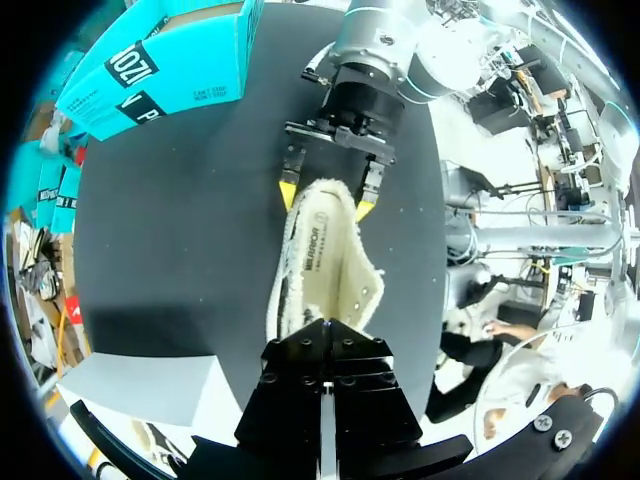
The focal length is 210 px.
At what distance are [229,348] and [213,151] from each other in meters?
0.266

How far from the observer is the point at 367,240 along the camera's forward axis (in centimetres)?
30.1

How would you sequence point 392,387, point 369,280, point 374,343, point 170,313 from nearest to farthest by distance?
point 392,387 → point 374,343 → point 369,280 → point 170,313

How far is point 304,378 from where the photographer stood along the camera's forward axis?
0.065m

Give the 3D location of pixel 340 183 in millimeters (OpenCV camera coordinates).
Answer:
(18, -72, 239)

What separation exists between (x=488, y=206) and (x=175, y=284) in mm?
1518

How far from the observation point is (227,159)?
0.787 feet

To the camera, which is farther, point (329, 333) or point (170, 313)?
point (170, 313)

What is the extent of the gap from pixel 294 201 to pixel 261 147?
9.1cm

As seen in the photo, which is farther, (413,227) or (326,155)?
(413,227)

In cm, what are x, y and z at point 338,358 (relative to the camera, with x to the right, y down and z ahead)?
(0.5, 4.4, 7.5)

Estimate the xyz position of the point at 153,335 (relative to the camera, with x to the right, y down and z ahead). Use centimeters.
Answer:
(-24.5, 12.8, 20.5)

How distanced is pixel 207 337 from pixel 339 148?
325mm

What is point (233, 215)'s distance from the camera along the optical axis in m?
0.245

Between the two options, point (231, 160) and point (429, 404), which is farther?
point (429, 404)

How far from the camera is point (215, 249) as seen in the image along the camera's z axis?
0.238 m

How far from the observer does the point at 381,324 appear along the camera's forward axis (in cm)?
31.1

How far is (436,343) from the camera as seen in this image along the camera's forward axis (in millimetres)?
359

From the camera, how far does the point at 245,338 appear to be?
249mm

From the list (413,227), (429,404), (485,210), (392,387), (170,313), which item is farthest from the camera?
(485,210)

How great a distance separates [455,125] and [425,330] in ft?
6.334

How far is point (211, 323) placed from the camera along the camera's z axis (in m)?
0.235

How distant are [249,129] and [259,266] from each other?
18.8 cm
